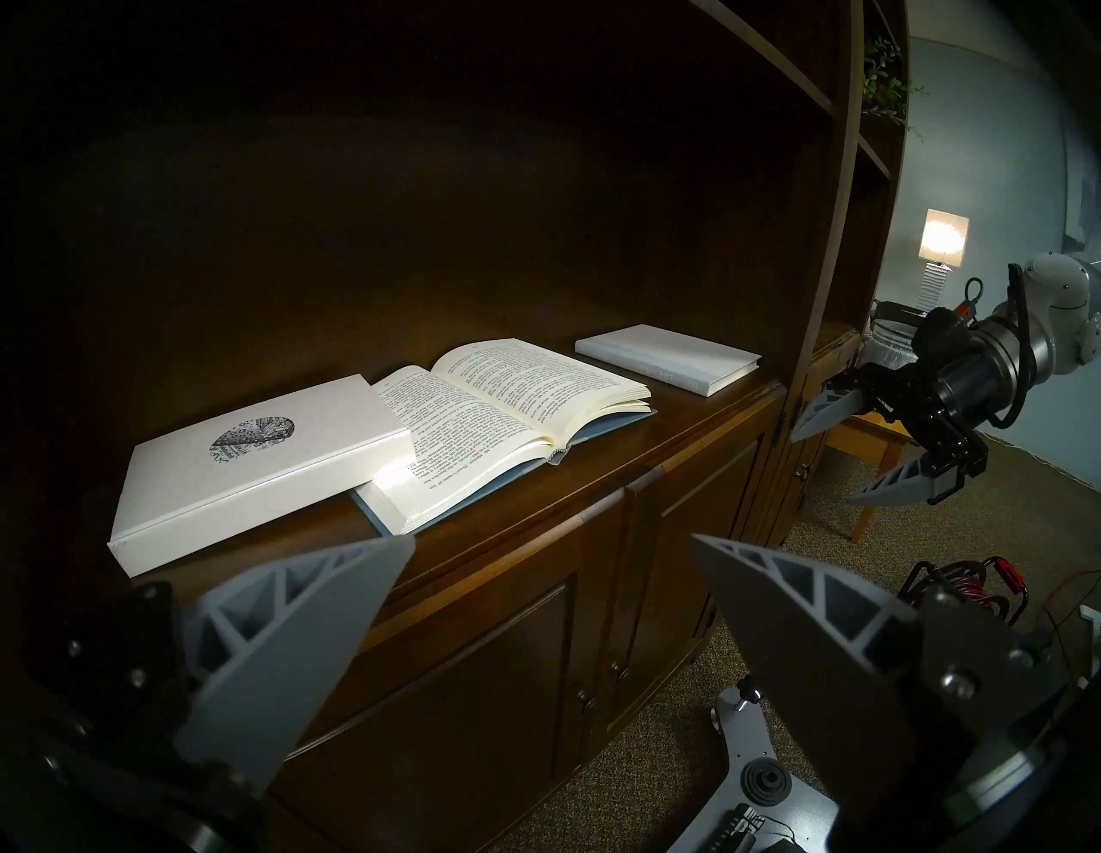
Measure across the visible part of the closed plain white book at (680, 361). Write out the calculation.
True size ~ 24.9 cm
Edges: (591, 336), (740, 378)
Size in the image = sqrt((740 - 591)**2 + (378 - 336)**2) = 155 px
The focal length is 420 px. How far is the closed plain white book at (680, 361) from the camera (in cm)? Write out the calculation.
Distance = focal length * true size / size in the image = 420 * 24.9 / 155 = 67.5 cm
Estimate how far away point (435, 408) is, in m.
0.42
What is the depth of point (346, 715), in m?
0.25
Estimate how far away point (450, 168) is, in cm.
45.5
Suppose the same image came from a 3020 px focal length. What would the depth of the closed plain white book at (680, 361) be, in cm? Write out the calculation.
Distance = focal length * true size / size in the image = 3020 * 24.9 / 155 = 485.1 cm
